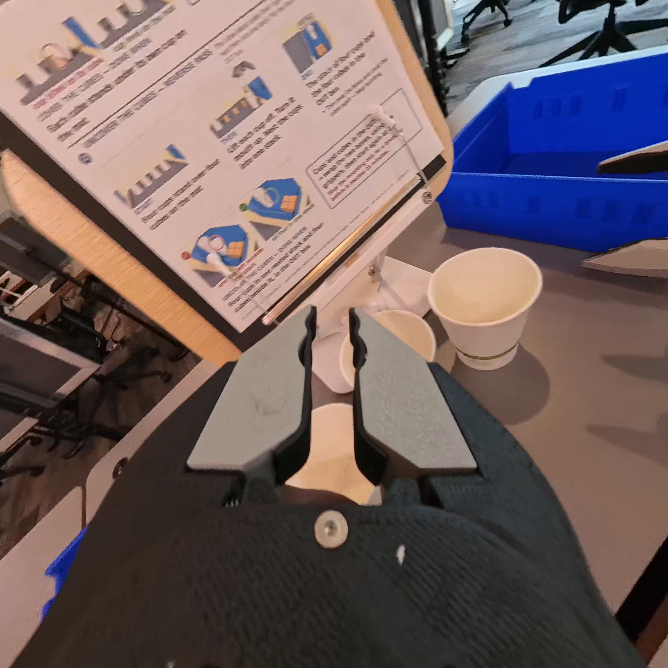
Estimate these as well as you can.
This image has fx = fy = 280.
Between the surface at (371, 121) and the surface at (239, 123), the one lying at greater depth is the surface at (371, 121).
Between the surface at (365, 295) and the surface at (487, 389), the one lying at greater depth is the surface at (365, 295).
Between the surface at (321, 14) and the surface at (139, 408), the one lying at greater depth is the surface at (139, 408).
Along the camera's viewing axis, the surface at (613, 137) is 38.4 cm out.
